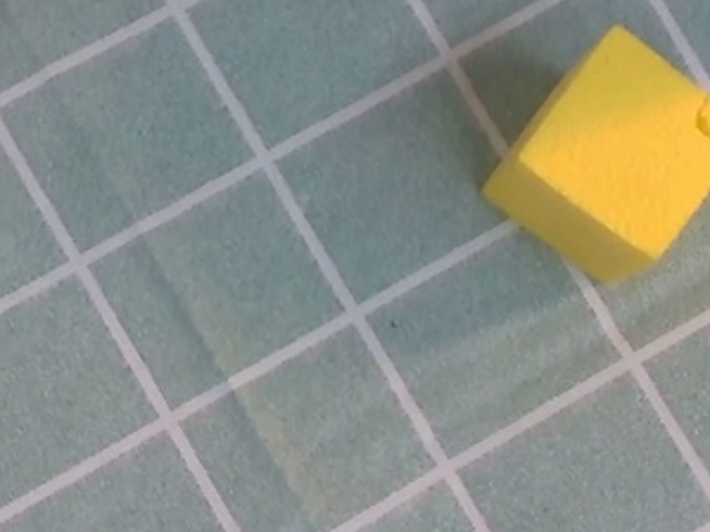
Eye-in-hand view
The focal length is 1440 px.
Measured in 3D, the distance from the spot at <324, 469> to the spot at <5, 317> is 79 mm.
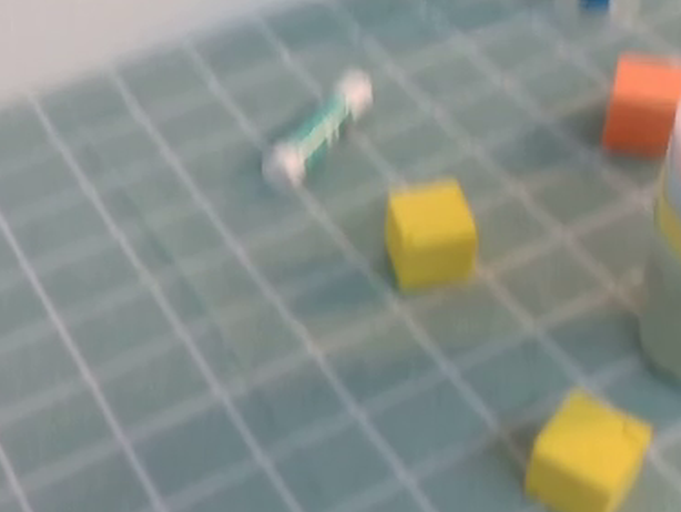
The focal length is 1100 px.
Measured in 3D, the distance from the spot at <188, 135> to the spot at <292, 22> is 120 mm.
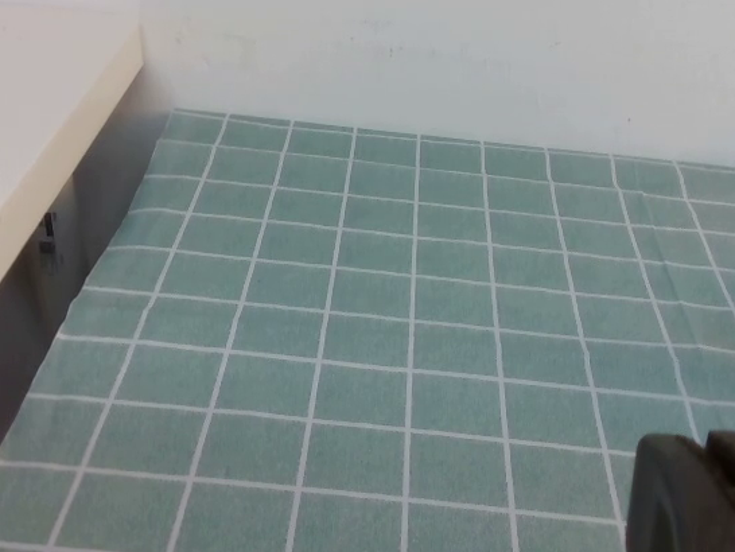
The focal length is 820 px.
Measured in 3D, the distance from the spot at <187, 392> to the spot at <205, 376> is 14 mm.
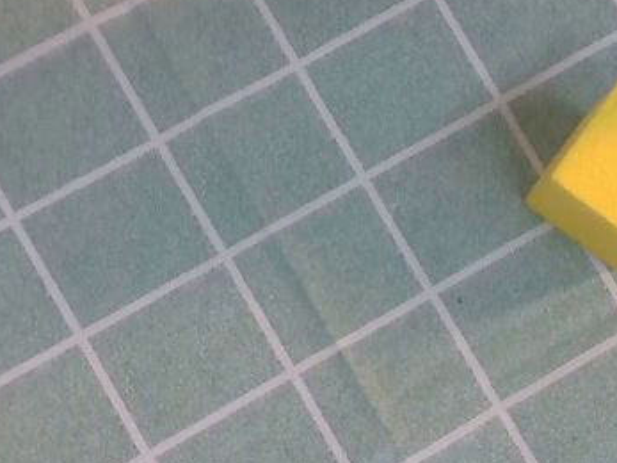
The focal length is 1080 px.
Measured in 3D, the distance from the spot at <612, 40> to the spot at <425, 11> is 59 mm.
